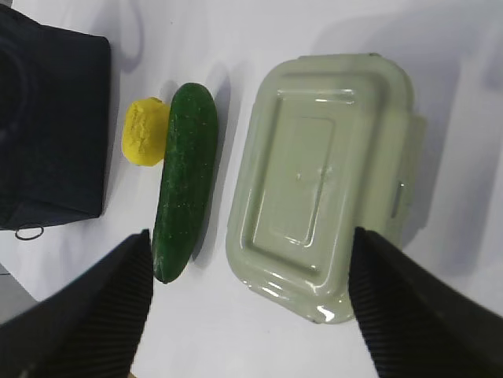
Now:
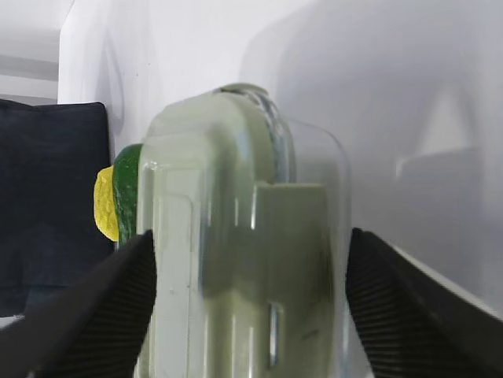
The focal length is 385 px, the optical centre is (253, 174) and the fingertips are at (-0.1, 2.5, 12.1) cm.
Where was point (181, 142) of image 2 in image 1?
[335, 83]
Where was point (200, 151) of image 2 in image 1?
[363, 89]
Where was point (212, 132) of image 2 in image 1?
[374, 79]
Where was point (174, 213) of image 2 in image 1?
[311, 129]
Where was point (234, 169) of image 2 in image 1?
[390, 103]
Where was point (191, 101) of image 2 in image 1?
[342, 57]
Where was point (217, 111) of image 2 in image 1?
[377, 66]
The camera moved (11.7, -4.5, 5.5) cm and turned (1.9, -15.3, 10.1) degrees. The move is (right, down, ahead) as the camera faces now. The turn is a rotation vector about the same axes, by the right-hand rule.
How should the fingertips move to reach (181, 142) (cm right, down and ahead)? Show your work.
Same point in image 1: (335, 83)
Lens distortion: small
Without the rotation = (335, 83) rotated by (-1.9, 15.3, -10.1) degrees = (432, 65)
Disparity in x = 432 - 181 = 251 px
Pixels from centre = 432 - 253 = 179 px
Depth = (focal length · move right - pixels from centre · move ahead) / disparity = (385 · 11.7 - 179 · 5.5) / 251 = (4504.5 - 984.5) / 251 = 3520 / 251 = 14.0 cm
Right of the camera = (x - centre x) · depth / focal length = (181 - 253) · 14.0 / 385 = -2.6 cm
Down from the camera = (y - centre y) · depth / focal length = (142 - 174) · 14.0 / 385 = -1.2 cm
From the fingertips = (right, down, depth) - fingertips = (-2.6, -1.2, 14.0) - (-0.1, 2.5, 12.1) = (-2.5, -3.7, 1.9) cm
Between the fingers? no
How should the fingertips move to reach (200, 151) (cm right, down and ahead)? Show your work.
Same point in image 1: (363, 89)
Lens distortion: small
Without the rotation = (363, 89) rotated by (-1.9, 15.3, -10.1) degrees = (466, 64)
Disparity in x = 466 - 200 = 266 px
Pixels from centre = 466 - 253 = 213 px
Depth = (focal length · move right - pixels from centre · move ahead) / disparity = (385 · 11.7 - 213 · 5.5) / 266 = (4504.5 - 1171.5) / 266 = 3333 / 266 = 12.5 cm
Right of the camera = (x - centre x) · depth / focal length = (200 - 253) · 12.5 / 385 = -1.7 cm
Down from the camera = (y - centre y) · depth / focal length = (151 - 174) · 12.5 / 385 = -0.7 cm
From the fingertips = (right, down, depth) - fingertips = (-1.7, -0.7, 12.5) - (-0.1, 2.5, 12.1) = (-1.6, -3.2, 0.4) cm
Between the fingers? no
